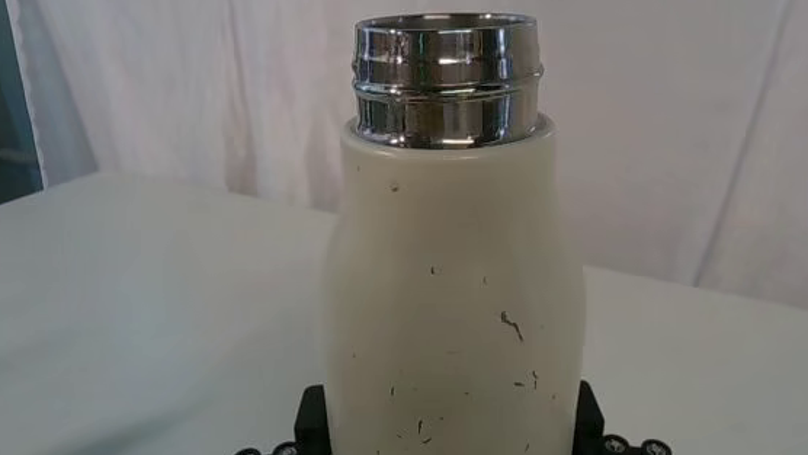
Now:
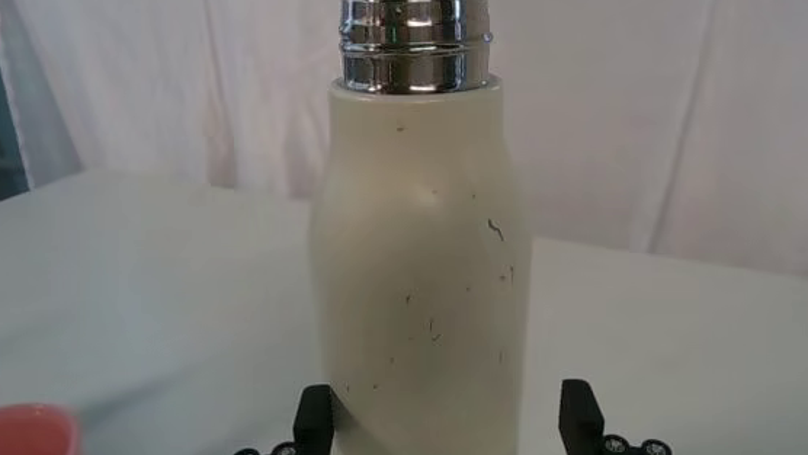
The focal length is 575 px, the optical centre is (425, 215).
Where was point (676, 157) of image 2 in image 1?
[731, 184]
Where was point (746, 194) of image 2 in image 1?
[807, 226]
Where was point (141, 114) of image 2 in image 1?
[159, 113]
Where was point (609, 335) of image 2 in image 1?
[662, 381]
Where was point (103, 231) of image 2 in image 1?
[116, 238]
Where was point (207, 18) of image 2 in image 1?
[231, 17]
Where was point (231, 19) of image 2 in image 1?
[256, 19]
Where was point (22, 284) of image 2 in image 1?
[29, 294]
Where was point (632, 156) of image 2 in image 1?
[682, 180]
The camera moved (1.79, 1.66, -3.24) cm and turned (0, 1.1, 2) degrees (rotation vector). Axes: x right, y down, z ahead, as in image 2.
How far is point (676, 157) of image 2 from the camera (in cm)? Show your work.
Match in image 1: (731, 184)
Lens distortion: small
Corrected for the turn = (731, 184) rotated by (0, -1.1, -2) degrees = (716, 174)
Parallax in x = 716 - 676 = 40 px
Pixels from centre = 716 - 425 = 291 px
Depth = (focal length * move right - pixels from centre * move ahead) / parallax = (575 * 1.79 - 291 * (-3.24)) / 40 = (1029.25 - (-942.84)) / 40 = 1972.09 / 40 = 49.3 cm
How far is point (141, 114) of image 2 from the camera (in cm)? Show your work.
Match in image 1: (159, 113)
Lens distortion: small
Corrected for the turn = (159, 113) rotated by (0, -1.1, -2) degrees = (142, 122)
Parallax in y = 122 - 114 = 8 px, too small to triangulate
Estimated depth ~ 79.3 cm
